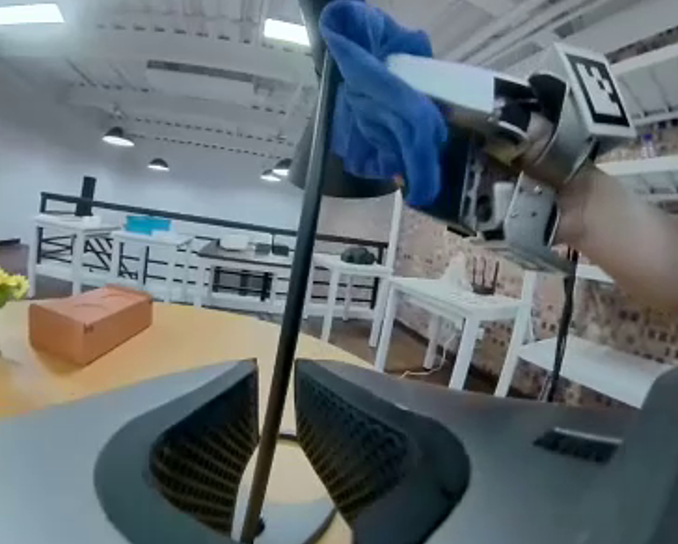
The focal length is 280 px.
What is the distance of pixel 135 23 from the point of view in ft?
5.56

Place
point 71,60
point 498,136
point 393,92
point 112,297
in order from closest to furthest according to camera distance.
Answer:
1. point 393,92
2. point 498,136
3. point 112,297
4. point 71,60

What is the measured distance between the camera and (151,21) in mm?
1724

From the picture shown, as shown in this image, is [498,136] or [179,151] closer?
[498,136]

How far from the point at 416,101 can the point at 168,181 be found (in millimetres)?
4903

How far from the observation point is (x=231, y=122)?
3.81m

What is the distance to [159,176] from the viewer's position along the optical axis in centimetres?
381.4

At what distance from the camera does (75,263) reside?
1.74 metres

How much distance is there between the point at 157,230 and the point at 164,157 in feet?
8.46

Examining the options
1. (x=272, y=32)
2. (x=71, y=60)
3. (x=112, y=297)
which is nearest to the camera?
(x=112, y=297)

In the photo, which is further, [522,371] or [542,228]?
[522,371]

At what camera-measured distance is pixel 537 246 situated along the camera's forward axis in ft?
0.50

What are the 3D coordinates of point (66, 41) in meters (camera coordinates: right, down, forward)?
(-2.982, -2.463, 1.512)

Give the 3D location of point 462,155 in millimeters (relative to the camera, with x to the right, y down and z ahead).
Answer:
(87, -76, 178)

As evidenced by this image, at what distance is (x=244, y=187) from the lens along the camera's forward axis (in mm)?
4398

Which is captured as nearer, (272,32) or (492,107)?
(492,107)

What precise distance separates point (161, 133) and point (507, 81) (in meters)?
5.07

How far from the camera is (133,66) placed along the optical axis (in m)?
2.49

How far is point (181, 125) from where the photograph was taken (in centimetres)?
373.0

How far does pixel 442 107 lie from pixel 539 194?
7.7 cm

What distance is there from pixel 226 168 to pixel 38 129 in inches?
129.34

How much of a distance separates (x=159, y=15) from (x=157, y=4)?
17.7 centimetres

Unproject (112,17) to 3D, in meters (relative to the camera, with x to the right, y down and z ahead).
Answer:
(-2.251, -2.548, 1.520)
